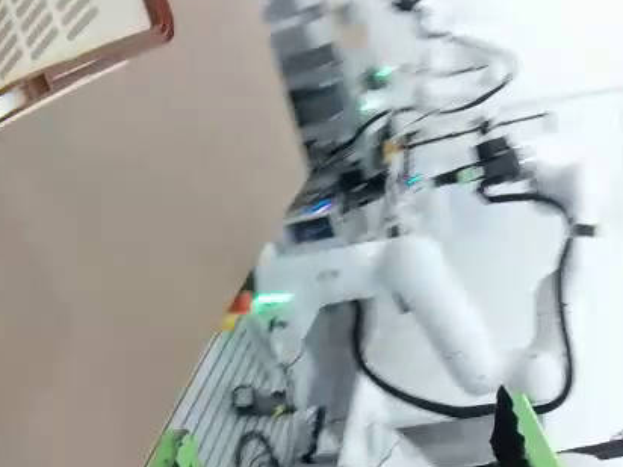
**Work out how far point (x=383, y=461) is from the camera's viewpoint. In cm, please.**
140 cm

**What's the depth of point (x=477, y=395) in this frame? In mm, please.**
1007 mm

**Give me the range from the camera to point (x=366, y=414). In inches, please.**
55 in

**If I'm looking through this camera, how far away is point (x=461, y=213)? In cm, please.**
362 cm

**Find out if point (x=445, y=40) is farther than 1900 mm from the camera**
Yep

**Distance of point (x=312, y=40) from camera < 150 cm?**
Nope

